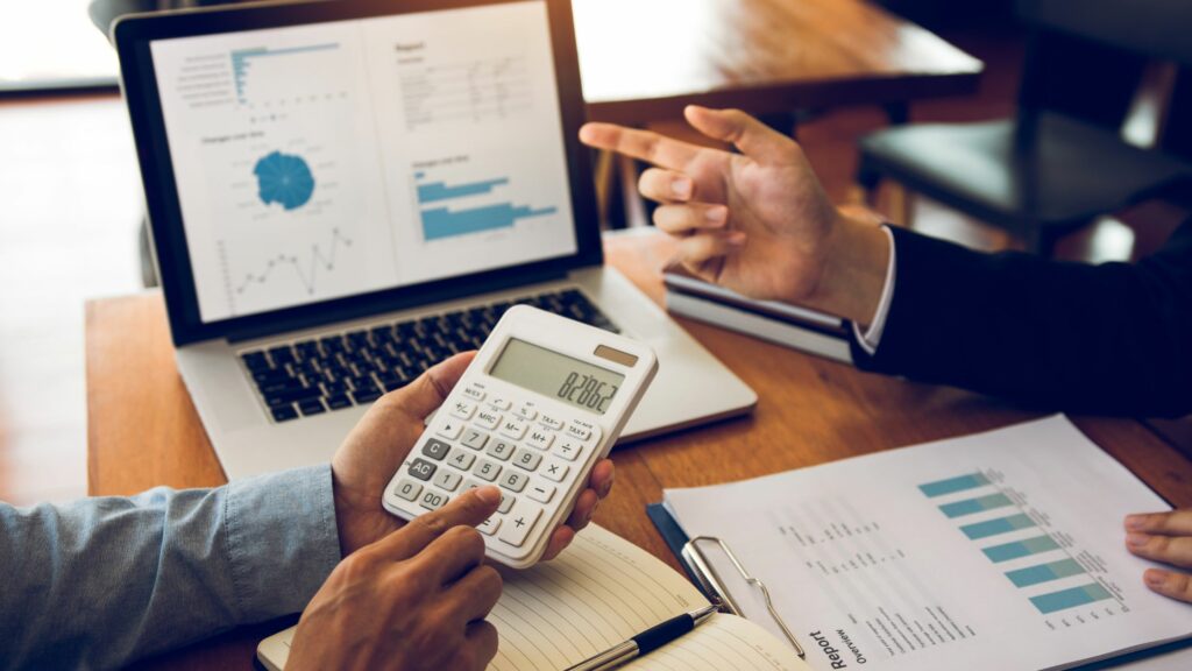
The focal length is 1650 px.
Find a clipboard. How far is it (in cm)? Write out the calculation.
Location: (708, 572)
Endpoints: (646, 510), (803, 652)
Span in the image = √((803 - 646)² + (652 - 510)²) = 212 px
Physical span ≈ 12.6 cm
Distance = focal length × physical span / span in the image = 1650 × 12.6 / 212 = 98.1 cm
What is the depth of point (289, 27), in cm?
119.0
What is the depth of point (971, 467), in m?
1.085
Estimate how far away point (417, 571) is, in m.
0.862
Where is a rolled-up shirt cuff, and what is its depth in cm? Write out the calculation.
Location: (281, 539)
Endpoints: (262, 620), (297, 470)
Span in the image = √((297 - 262)² + (620 - 470)²) = 154 px
Physical span ≈ 9.0 cm
Distance = focal length × physical span / span in the image = 1650 × 9.0 / 154 = 96.4 cm
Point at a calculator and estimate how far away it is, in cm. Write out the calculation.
Location: (526, 428)
Endpoints: (411, 518), (611, 334)
Span in the image = √((611 - 411)² + (518 - 334)²) = 272 px
Physical span ≈ 15.9 cm
Distance = focal length × physical span / span in the image = 1650 × 15.9 / 272 = 96.5 cm
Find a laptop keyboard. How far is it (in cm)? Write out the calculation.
Location: (387, 353)
Endpoints: (257, 389), (587, 299)
Span in the image = √((587 - 257)² + (389 - 299)²) = 342 px
Physical span ≈ 24.2 cm
Distance = focal length × physical span / span in the image = 1650 × 24.2 / 342 = 116.8 cm
